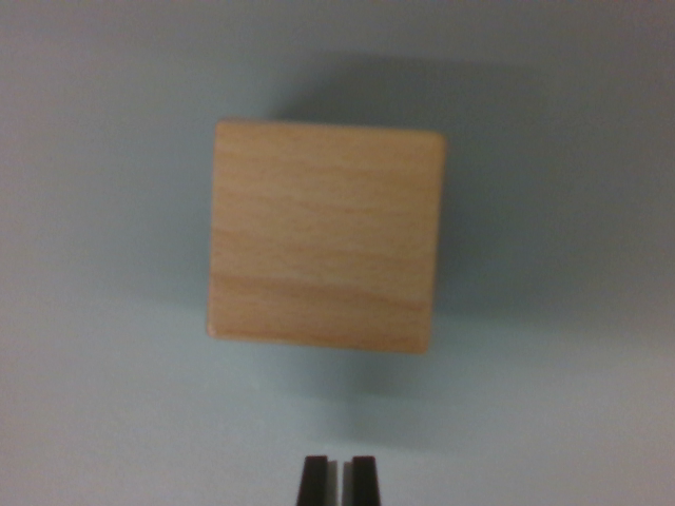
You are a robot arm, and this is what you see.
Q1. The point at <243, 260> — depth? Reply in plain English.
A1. 5.0 inches or so.

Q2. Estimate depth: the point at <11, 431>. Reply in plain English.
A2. The camera is 6.9 inches from the point at <11, 431>.

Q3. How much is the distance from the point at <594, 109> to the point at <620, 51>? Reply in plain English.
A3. Looks like 0.6 inches.

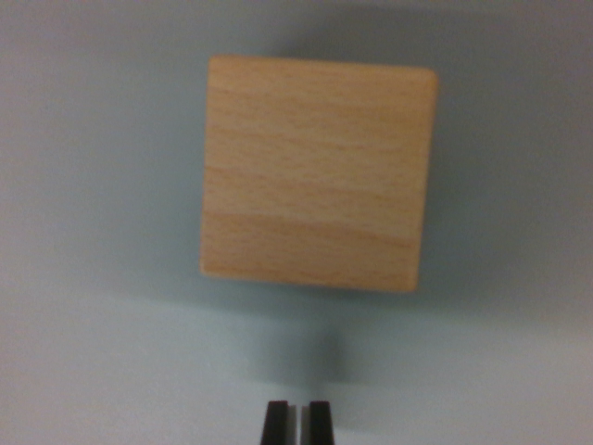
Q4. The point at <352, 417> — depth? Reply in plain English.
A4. 6.3 inches or so.

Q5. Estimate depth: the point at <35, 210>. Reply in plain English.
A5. The camera is 6.2 inches from the point at <35, 210>.

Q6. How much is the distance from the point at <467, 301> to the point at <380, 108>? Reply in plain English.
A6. Looks like 2.8 inches.

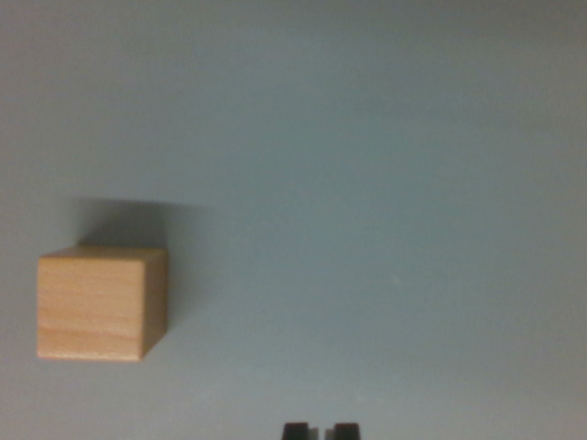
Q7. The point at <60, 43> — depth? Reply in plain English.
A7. 13.0 inches or so.

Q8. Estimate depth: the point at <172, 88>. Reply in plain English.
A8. The camera is 13.0 inches from the point at <172, 88>.

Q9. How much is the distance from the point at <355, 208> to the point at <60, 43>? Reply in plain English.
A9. Looks like 6.3 inches.

